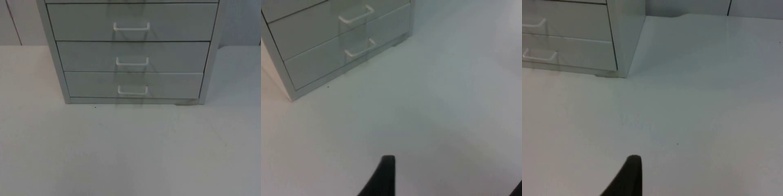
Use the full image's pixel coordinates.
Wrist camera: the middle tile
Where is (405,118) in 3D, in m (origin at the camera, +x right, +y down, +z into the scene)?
(0.024, 0.030, 0.485)

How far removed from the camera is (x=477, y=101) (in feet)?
1.684

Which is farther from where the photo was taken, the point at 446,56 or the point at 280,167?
the point at 446,56

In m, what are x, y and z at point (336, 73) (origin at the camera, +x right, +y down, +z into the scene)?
(-0.123, -0.065, 0.546)

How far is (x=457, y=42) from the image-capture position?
640 mm

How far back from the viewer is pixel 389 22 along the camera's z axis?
574mm

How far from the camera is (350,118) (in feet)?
1.583

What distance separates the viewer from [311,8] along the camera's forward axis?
16.48 inches

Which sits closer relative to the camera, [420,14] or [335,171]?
[335,171]

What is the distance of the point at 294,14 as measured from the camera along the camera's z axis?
40.3 cm

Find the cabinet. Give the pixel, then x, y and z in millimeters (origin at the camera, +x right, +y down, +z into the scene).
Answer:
[321,53], at (-138, -95, 488)

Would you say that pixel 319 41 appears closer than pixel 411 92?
Yes

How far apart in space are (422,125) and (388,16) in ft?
0.848

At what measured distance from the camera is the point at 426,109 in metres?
0.499

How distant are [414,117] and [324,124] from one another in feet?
0.570

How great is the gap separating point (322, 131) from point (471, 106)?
0.958 feet

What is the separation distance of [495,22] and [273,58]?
0.577m

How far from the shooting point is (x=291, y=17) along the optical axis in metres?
0.403
